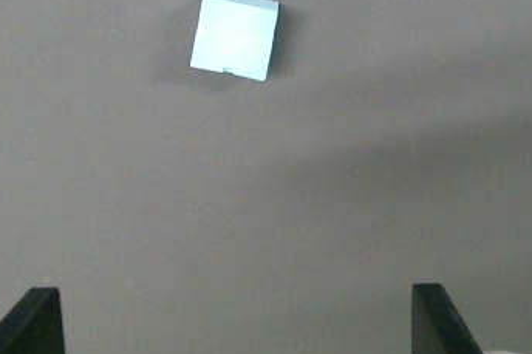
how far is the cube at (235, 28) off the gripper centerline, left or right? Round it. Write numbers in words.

Two centimetres to the left.

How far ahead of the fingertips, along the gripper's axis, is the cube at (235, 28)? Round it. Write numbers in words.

Thirty-two centimetres.

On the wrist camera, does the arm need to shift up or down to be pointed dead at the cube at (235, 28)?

Up.

